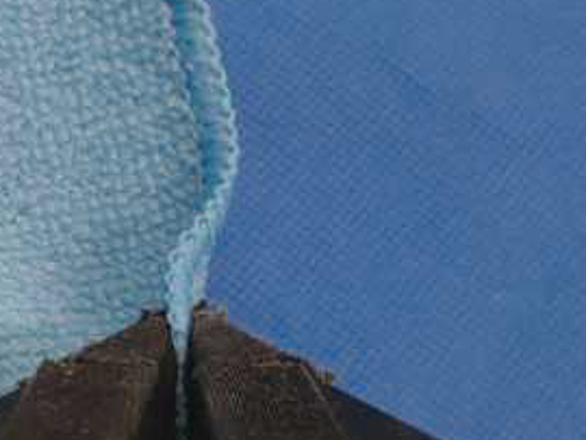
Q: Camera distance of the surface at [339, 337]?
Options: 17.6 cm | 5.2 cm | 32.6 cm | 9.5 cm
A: 17.6 cm
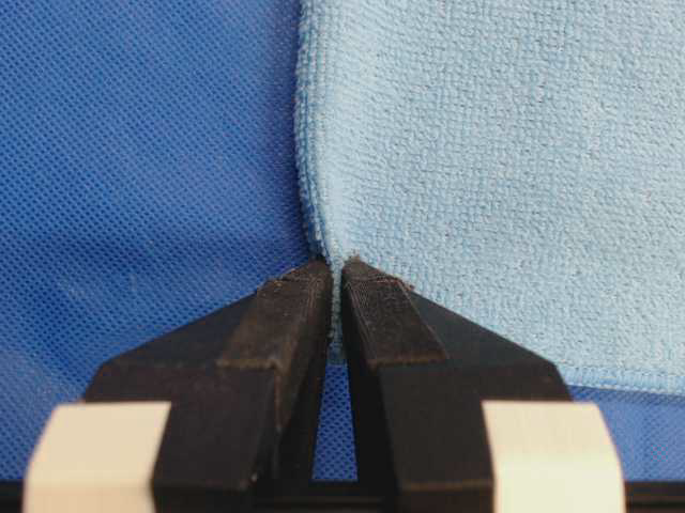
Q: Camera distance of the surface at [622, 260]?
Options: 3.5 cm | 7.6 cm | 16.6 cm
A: 16.6 cm
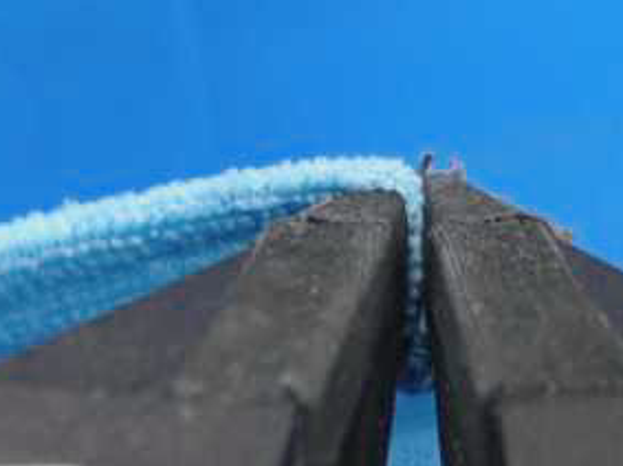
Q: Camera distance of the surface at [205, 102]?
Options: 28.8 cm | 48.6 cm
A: 28.8 cm
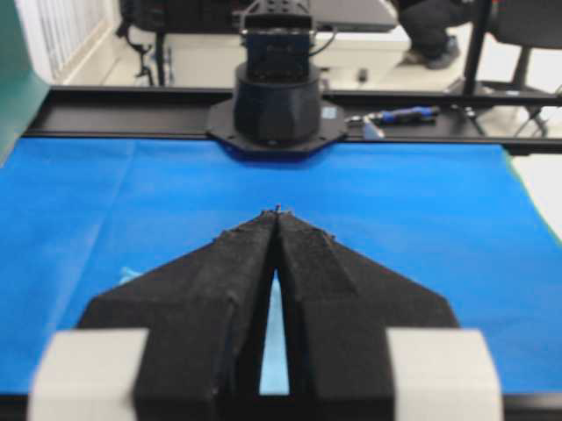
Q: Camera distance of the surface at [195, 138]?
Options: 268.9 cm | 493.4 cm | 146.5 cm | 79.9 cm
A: 79.9 cm
